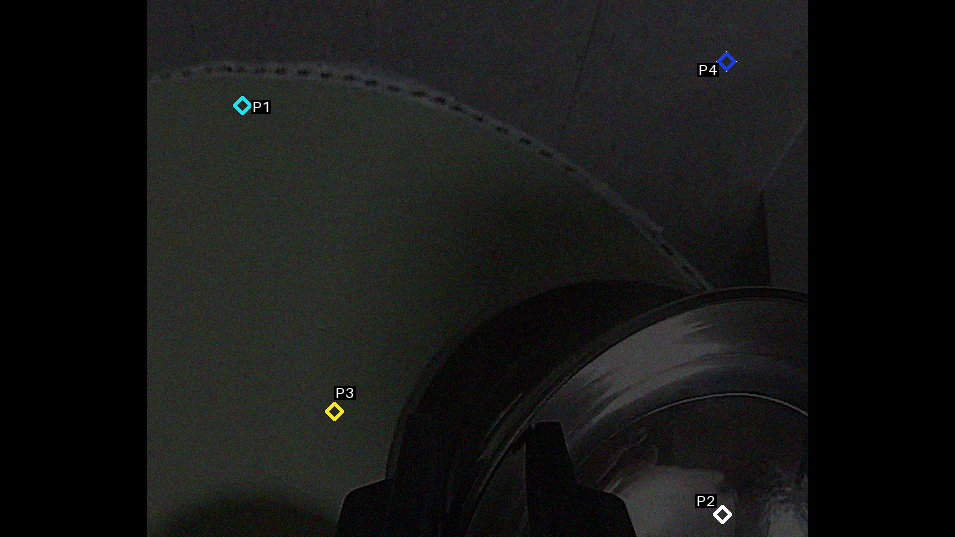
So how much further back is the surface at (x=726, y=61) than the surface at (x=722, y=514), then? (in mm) 739 mm.
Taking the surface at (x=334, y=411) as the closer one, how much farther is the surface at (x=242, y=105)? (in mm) 84 mm.
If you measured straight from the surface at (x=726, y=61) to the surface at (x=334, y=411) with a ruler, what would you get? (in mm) 851 mm.
